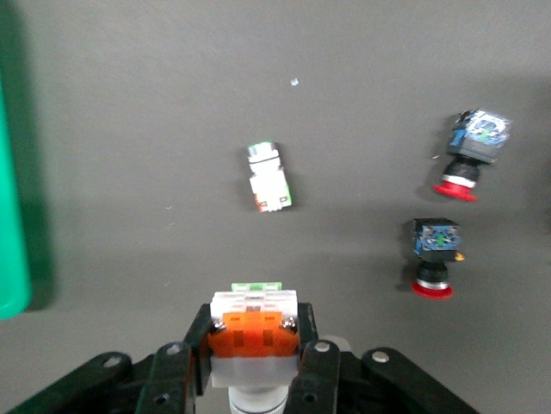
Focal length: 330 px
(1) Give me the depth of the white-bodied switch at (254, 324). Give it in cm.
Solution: 13.6 centimetres.
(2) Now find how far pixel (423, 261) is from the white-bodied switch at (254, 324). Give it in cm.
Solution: 25.5 centimetres.
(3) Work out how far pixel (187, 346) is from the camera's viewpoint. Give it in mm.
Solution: 120 millimetres.
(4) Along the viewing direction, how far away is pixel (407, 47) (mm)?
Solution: 298 millimetres.
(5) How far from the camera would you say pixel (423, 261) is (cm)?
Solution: 33.7 centimetres.
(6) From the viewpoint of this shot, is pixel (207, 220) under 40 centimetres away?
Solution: Yes.
